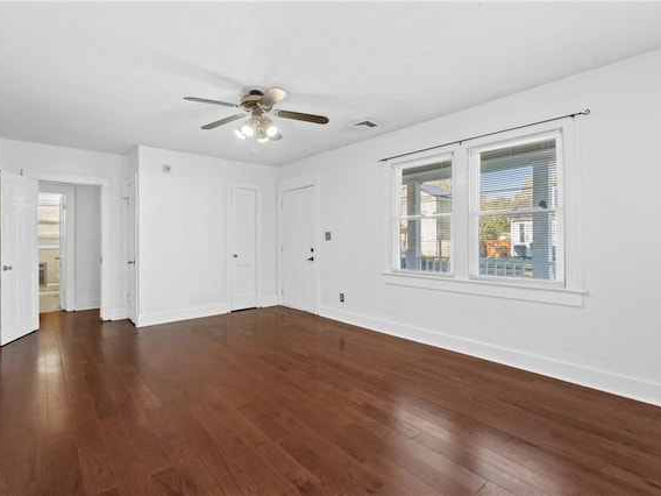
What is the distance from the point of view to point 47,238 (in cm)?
824

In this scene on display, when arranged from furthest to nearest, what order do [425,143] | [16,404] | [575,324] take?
[425,143] → [575,324] → [16,404]

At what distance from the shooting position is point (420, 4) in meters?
2.08

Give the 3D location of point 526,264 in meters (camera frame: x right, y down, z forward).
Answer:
(1.87, 0.16, 3.45)

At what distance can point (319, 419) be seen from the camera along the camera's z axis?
2395 mm

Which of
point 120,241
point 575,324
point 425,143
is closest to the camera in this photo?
point 575,324

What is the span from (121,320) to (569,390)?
18.5 ft

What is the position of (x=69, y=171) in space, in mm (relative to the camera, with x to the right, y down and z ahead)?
(-3769, -1098, 4989)

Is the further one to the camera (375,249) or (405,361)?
(375,249)

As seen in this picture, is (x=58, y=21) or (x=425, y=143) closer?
(x=58, y=21)

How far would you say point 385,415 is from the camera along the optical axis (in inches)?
96.9

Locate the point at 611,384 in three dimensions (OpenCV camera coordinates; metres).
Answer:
(2.22, 1.08, 2.87)

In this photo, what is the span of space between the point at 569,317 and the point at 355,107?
109 inches

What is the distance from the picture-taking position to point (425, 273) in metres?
4.26

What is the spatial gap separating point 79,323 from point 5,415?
317 cm

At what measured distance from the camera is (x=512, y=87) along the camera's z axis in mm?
3245

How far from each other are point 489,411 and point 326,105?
3.02m

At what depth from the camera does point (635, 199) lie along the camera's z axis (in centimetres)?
277

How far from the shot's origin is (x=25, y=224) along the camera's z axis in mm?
4459

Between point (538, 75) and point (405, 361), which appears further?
point (405, 361)

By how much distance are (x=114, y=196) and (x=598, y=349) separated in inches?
246

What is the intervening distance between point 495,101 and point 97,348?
4996 millimetres

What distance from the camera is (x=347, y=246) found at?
5166mm
